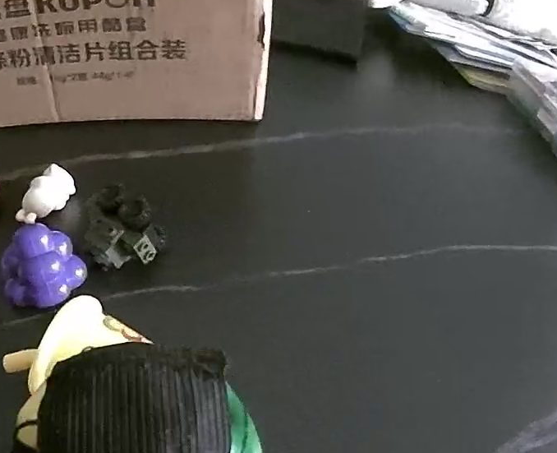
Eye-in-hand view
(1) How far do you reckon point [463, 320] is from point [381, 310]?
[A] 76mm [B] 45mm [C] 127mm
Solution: [B]
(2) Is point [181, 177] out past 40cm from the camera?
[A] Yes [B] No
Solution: [B]
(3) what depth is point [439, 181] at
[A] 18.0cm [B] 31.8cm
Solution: [B]
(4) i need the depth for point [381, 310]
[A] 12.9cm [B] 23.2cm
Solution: [B]
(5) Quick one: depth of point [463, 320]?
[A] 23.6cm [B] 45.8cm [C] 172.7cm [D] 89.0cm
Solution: [A]
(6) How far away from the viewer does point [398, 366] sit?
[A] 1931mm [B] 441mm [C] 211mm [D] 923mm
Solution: [C]
